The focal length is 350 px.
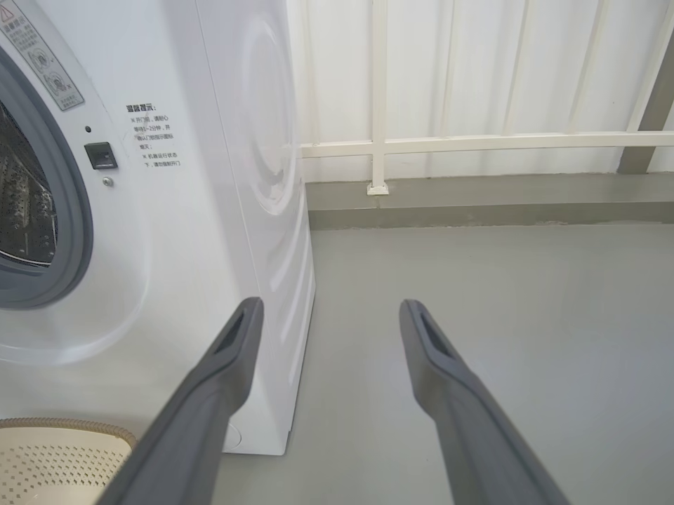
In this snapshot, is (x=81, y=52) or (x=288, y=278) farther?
(x=288, y=278)

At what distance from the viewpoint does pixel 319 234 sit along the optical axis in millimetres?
1012

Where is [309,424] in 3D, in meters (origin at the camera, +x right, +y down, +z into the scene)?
(-0.042, 0.267, 0.529)

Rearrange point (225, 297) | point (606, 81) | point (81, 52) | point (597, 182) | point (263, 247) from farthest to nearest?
point (597, 182) > point (606, 81) > point (263, 247) > point (225, 297) > point (81, 52)

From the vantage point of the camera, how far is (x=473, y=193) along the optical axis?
3.382 feet

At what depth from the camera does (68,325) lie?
0.377m

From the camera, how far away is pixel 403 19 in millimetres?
840

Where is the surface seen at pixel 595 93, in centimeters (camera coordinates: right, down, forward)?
(69.6, -42.8, 92.2)

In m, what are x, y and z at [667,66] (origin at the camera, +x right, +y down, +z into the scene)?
(0.852, -0.480, 0.866)

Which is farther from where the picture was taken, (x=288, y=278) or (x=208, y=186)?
(x=288, y=278)

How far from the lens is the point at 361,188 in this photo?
109.9 centimetres

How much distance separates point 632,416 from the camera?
500 mm

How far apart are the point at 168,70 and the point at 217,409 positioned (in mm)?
228

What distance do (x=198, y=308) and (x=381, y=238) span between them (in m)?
0.700

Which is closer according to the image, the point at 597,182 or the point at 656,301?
the point at 656,301

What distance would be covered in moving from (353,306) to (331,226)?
0.345 meters

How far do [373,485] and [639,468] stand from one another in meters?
0.348

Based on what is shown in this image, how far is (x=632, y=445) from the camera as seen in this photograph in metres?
0.467

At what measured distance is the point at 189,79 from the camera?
8.93 inches

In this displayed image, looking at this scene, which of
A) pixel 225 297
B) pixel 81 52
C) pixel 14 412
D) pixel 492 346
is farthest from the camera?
pixel 492 346

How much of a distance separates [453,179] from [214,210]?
100.1 centimetres

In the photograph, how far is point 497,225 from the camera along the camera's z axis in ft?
3.230

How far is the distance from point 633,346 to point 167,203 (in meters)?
0.762
